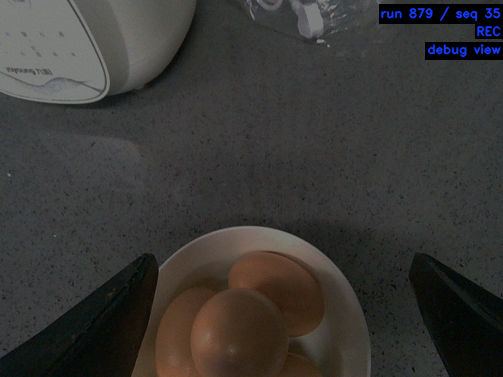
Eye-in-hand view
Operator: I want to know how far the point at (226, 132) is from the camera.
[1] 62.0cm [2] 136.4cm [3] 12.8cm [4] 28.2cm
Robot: 4
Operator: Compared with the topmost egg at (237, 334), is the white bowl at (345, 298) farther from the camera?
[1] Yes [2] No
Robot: 1
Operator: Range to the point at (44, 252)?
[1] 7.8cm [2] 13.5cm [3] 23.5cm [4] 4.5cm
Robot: 3
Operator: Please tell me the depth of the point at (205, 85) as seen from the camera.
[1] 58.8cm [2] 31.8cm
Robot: 2
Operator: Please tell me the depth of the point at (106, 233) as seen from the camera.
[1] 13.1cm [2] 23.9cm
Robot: 2
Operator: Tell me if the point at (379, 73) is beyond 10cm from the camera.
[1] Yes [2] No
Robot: 1
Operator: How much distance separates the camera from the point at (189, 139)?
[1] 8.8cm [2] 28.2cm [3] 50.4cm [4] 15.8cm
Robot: 2
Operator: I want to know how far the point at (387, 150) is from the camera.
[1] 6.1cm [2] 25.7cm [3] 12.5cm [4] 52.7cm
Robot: 2
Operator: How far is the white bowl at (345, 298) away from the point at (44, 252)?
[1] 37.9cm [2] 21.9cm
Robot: 2
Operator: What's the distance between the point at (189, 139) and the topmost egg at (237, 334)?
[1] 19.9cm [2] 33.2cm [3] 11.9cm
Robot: 1
